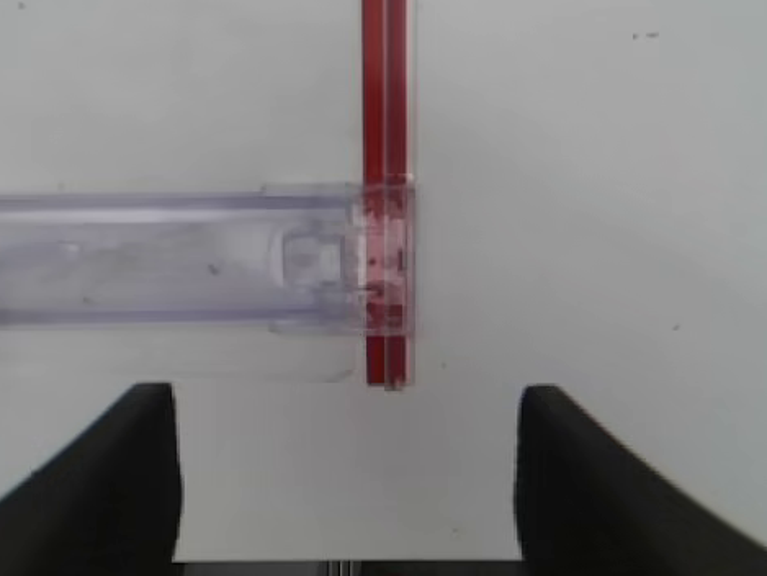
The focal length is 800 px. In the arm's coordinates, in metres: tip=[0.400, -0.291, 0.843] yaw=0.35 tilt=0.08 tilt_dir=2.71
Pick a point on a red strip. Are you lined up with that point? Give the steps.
Red strip: pixel (383, 171)
Where the gripper would land: (364, 257)
Gap right in the picture ~ 0.005 m
Gap up in the picture ~ 0.022 m
Picture right, in the arm's axes = (cos(yaw), sin(yaw)) = (cos(0.35), sin(0.35)) = (0.939, 0.343)
Picture up, in the arm's axes = (-sin(yaw), cos(yaw)) = (-0.343, 0.939)
Move = gap right * picture right + gap up * picture up = 0.005 * (0.939, 0.343) + 0.022 * (-0.343, 0.939) = (-0.003, 0.022) m
Target = tip + move = (0.400, -0.291) + (-0.003, 0.022) = (0.397, -0.269) m
Distance to move = sqrt((-0.003)**2 + 0.022**2) = 0.022 m
Lined up (within 0.02 m)? 0.022 >= 0.02, so no
